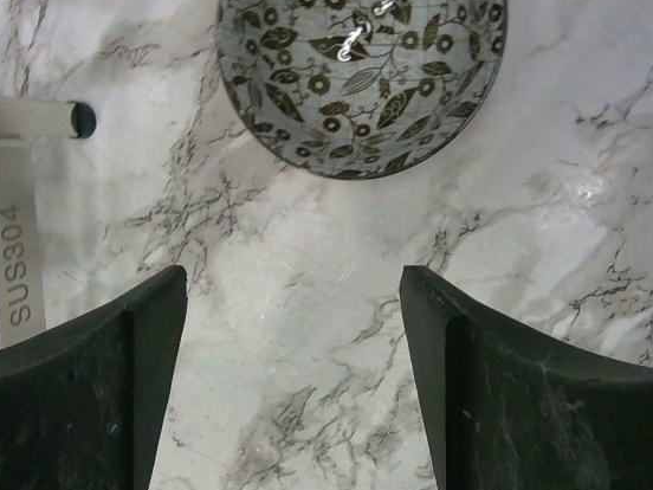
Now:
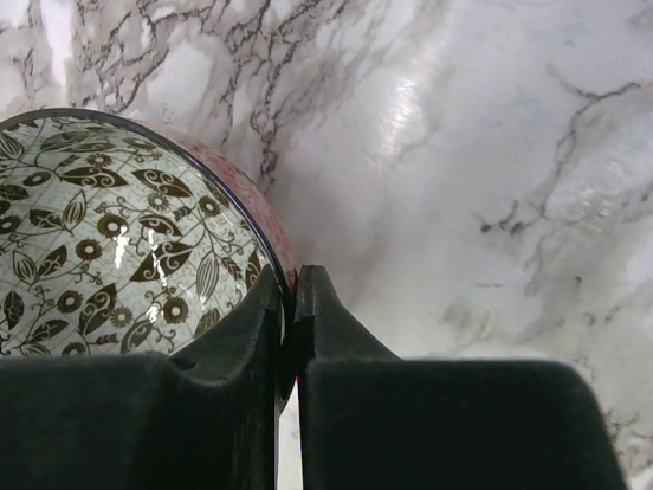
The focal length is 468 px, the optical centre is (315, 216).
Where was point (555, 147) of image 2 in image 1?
[649, 69]
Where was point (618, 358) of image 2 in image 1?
[645, 231]
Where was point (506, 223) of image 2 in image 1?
[596, 119]
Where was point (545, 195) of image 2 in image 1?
[631, 104]
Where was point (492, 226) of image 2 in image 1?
[585, 120]
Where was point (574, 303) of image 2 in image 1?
[626, 187]
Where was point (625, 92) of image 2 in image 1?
out of view
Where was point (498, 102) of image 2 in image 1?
[618, 27]
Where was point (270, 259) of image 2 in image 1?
moved
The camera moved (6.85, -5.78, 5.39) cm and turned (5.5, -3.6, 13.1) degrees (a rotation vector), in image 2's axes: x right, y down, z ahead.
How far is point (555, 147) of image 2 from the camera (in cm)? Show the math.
In image 1: (649, 69)
Lens distortion: small
With the camera's turn undone = (649, 69) rotated by (-5.5, 3.6, -13.1) degrees = (645, 36)
Shift in y = 36 - 147 = -111 px
Pixels from centre = 36 - 216 = -180 px
Depth = (focal length × move down - pixels from centre × move ahead) / shift = (468 × (-5.78) - (-180) × 5.39) / (-111) = (-2705.04 - (-970.2)) / (-111) = -1734.84 / (-111) = 15.6 cm
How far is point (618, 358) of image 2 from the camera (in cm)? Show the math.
In image 1: (645, 231)
Lens distortion: small
With the camera's turn undone = (645, 231) rotated by (-5.5, 3.6, -13.1) degrees = (691, 195)
Shift in y = 195 - 358 = -163 px
Pixels from centre = 195 - 216 = -21 px
Depth = (focal length × move down - pixels from centre × move ahead) / shift = (468 × (-5.78) - (-21) × 5.39) / (-163) = (-2705.04 - (-113.19)) / (-163) = -2591.85 / (-163) = 15.9 cm
